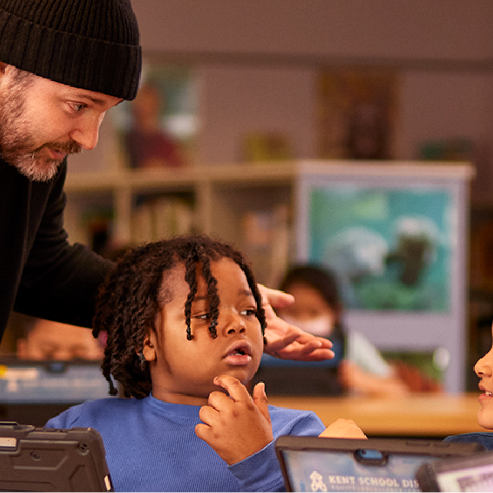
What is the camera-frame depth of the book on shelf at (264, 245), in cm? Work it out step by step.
Opposite edges: (276, 204), (274, 286)
Actual size across the view ≈ 32.9 cm
Size in the image = √((276 − 274)² + (286 − 204)²) = 82 px
Focal length ≈ 1360 px
Depth = focal length × actual size / size in the image = 1360 × 32.9 / 82 = 545.7 cm
